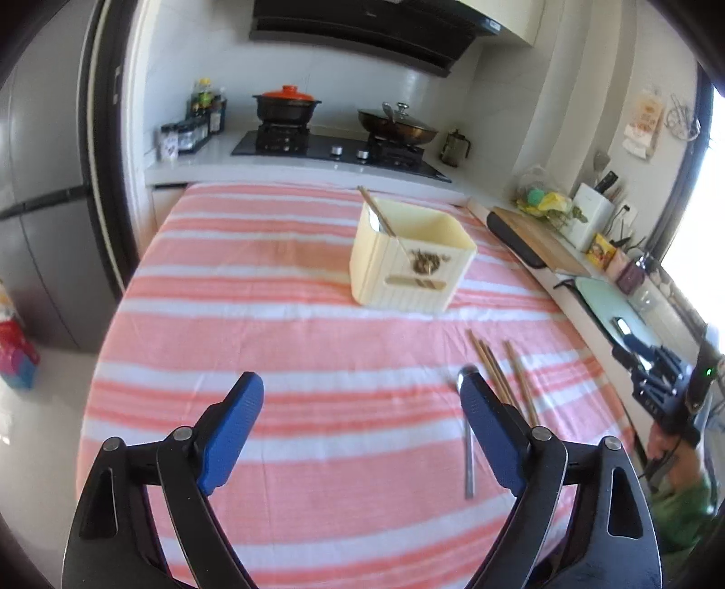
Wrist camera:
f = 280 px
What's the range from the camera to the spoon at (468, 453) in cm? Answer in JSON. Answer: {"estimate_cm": 27.0}
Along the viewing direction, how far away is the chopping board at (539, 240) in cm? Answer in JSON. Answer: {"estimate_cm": 65.7}
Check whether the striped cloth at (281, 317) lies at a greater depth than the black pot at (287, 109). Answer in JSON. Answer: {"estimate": false}
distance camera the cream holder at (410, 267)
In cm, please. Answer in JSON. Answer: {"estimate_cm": 36.8}
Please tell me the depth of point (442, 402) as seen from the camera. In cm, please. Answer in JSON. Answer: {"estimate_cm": 31.8}
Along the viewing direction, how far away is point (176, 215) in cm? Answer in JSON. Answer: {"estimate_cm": 48.3}
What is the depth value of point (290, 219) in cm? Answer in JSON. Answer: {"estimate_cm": 55.5}
